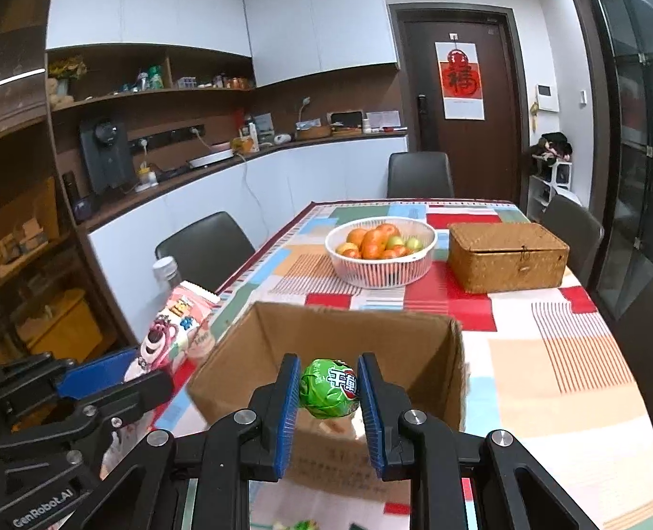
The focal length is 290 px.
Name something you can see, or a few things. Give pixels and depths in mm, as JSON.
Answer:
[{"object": "green lollipop", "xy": [329, 387], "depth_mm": 102}]

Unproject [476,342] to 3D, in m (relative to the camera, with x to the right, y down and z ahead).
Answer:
(0.240, 0.122, 0.417)

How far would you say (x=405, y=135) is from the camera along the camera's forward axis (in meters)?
1.80

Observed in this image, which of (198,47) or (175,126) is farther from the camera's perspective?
(175,126)

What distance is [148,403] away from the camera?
0.10 meters

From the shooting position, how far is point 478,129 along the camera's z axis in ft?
6.43

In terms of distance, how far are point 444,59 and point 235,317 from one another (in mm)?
2378

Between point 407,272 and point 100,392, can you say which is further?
point 407,272

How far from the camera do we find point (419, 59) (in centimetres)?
182.2

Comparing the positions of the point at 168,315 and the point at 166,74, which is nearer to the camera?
the point at 168,315

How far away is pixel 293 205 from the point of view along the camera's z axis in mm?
2208

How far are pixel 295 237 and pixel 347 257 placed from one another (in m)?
0.37

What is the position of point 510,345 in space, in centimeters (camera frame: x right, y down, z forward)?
(29.6, 12.5, 39.2)

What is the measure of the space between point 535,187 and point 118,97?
2694 millimetres

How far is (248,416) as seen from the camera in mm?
75

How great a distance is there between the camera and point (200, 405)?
22.4 centimetres

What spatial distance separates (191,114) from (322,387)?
82.25 inches

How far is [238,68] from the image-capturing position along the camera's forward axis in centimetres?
192.1
